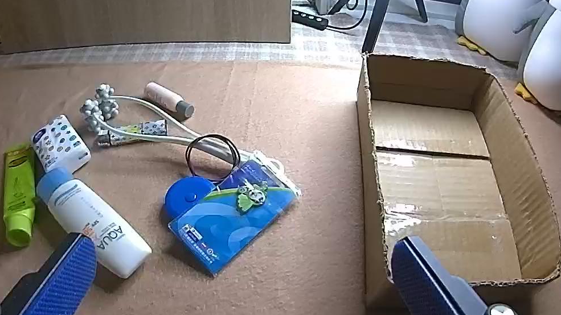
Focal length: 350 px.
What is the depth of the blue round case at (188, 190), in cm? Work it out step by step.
Actual span ≈ 5.0 cm
Opposite edges: (163, 211), (204, 178)
Span in the image = √((204 - 163)² + (211 - 178)²) = 53 px
Distance from the camera = focal length × actual span / span in the image = 350 × 5.0 / 53 = 33.0 cm
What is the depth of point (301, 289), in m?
0.264
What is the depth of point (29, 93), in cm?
47.4
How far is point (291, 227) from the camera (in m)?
0.305
